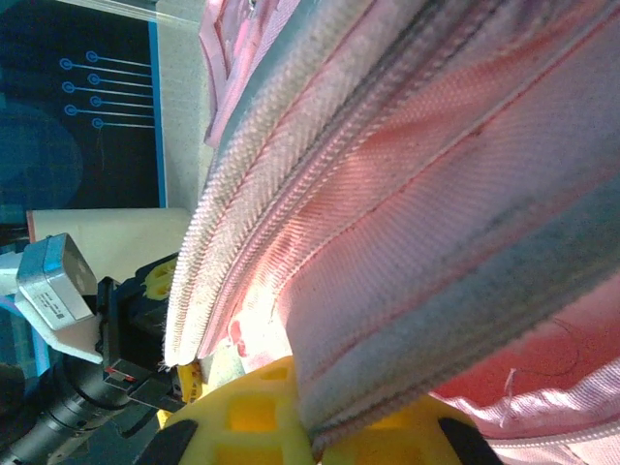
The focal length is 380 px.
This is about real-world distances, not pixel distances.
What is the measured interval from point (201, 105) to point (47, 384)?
1.234 feet

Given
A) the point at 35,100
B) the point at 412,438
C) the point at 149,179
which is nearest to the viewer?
the point at 412,438

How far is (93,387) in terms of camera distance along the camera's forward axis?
0.820 ft

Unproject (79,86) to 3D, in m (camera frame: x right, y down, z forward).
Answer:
(-0.390, -0.252, 0.632)

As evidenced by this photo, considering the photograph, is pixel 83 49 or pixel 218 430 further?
pixel 83 49

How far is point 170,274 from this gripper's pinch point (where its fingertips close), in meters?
0.195

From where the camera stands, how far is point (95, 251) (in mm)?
500

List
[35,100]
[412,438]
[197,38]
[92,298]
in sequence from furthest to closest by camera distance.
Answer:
1. [35,100]
2. [197,38]
3. [92,298]
4. [412,438]

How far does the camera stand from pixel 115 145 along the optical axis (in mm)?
674

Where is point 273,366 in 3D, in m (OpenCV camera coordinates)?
(-0.008, 0.029, 0.084)

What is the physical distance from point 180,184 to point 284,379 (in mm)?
575

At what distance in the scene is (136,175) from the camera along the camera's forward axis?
701mm

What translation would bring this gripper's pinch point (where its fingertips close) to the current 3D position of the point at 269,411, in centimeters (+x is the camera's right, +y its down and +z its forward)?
(-0.9, -0.2, -2.3)

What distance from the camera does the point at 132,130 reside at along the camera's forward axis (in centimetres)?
68.6

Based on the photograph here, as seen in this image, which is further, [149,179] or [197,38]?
[149,179]

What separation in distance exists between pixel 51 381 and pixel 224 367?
291 millimetres

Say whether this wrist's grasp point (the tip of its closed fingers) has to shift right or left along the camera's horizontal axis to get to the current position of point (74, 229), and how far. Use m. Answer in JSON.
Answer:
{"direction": "left", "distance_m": 0.306}

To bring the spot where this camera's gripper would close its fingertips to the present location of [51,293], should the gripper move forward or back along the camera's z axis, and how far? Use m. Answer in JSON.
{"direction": "forward", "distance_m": 0.111}

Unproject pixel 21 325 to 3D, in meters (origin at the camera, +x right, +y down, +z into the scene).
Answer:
(-0.489, 0.151, 0.633)

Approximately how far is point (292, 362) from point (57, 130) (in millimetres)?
709

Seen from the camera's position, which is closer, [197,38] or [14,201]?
[197,38]

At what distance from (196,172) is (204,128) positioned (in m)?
0.069

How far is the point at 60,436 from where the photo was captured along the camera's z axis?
254mm

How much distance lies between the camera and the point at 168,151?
0.643 meters

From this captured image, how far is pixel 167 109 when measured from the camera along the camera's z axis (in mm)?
630

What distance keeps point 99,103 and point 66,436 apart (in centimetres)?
57.6

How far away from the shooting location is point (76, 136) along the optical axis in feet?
2.095
